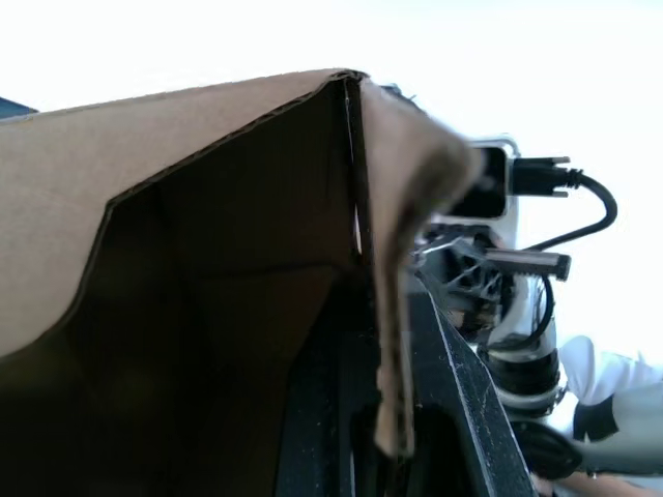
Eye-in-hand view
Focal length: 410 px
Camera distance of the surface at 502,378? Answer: Close to 33.7 centimetres.
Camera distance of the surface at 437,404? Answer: Close to 6.0 centimetres.
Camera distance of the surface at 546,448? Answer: Close to 34.6 centimetres.
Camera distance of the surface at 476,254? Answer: Close to 20.5 centimetres.
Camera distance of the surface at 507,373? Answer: Close to 33.2 centimetres.
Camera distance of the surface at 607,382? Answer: Close to 87.1 centimetres.
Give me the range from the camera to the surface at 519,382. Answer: 33.5 centimetres from the camera.
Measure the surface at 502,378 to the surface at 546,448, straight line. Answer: My estimate is 7.7 centimetres.
